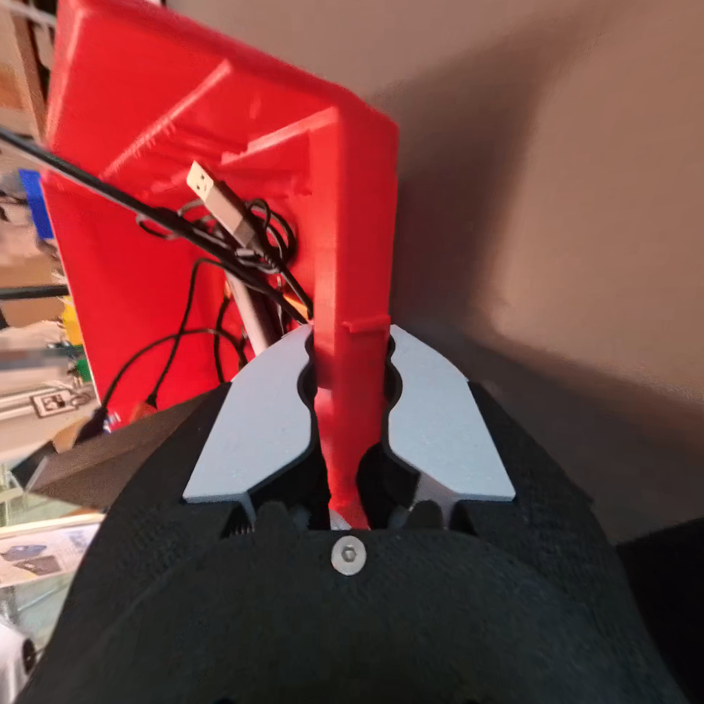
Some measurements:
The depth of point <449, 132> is eleven centimetres.
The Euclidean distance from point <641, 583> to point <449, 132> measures sixteen centimetres.
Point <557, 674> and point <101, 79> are sixteen centimetres apart.
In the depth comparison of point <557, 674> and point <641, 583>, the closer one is point <557, 674>.
